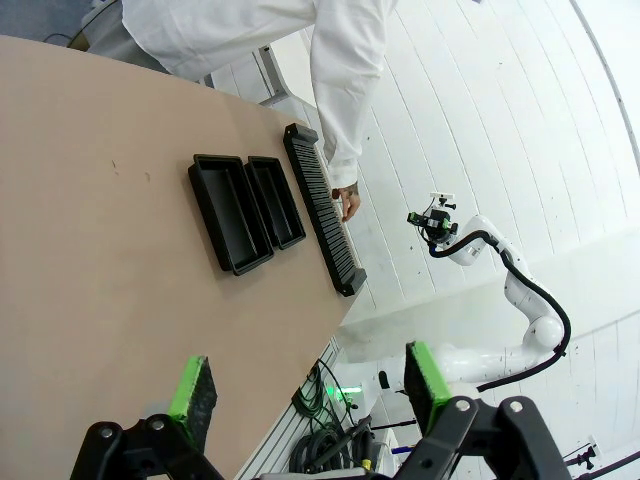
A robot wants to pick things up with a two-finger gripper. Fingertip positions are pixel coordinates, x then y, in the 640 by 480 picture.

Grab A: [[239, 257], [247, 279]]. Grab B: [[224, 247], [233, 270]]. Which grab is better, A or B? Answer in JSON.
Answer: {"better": "A", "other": "too_narrow"}

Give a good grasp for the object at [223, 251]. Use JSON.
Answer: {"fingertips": [[241, 252], [255, 277]]}

